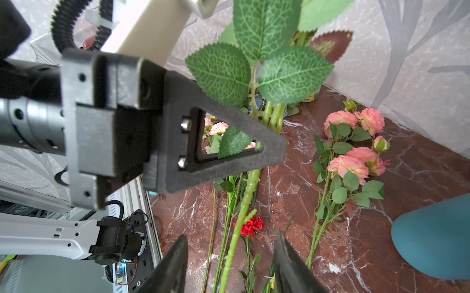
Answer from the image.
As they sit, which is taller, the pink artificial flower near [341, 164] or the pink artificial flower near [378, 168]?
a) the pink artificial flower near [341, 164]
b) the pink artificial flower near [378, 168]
a
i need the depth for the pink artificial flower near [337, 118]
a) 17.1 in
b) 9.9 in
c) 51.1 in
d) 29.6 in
a
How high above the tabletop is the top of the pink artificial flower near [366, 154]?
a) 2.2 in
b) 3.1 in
a
